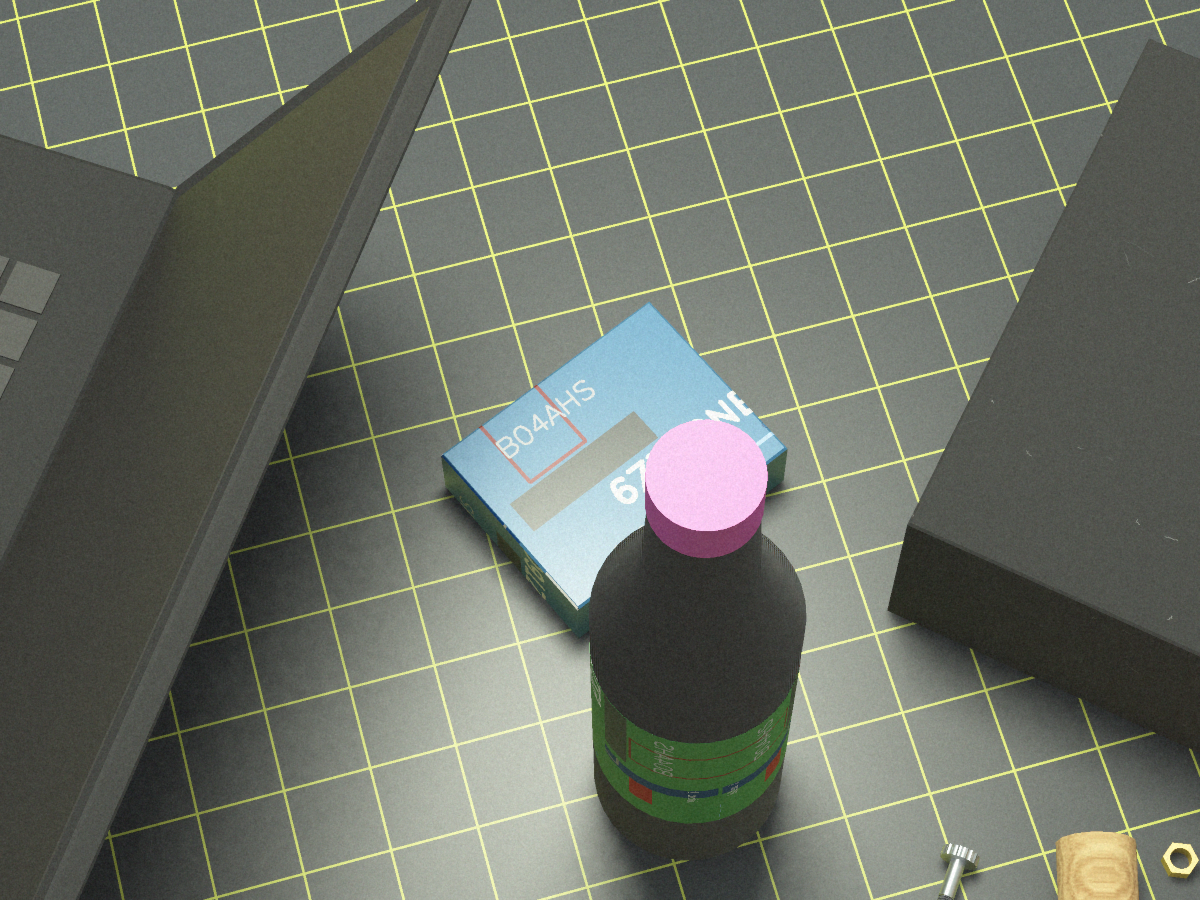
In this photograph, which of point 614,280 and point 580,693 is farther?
point 614,280

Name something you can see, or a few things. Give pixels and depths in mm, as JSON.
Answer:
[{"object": "nut", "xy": [1187, 853], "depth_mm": 880}]

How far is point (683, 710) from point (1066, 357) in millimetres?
197

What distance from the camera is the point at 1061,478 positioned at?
0.857 metres

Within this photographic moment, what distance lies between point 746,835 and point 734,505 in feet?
0.738

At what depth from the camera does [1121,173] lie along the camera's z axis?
0.902 metres

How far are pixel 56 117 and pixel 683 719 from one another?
0.375 m

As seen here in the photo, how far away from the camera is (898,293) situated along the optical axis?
0.967m

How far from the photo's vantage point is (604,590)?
76.0 cm

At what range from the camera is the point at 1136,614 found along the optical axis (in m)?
0.839

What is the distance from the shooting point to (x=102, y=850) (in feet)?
2.908

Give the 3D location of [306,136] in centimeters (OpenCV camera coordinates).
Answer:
(-8.8, -9.4, 84.2)

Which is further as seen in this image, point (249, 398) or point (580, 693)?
point (580, 693)

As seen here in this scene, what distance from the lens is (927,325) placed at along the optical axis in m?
0.962

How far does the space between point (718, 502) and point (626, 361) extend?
0.816 feet

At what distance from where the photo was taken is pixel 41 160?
97.8 centimetres

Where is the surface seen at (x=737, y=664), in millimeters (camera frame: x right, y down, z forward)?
(37, 57, 746)

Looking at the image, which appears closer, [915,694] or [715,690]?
[715,690]
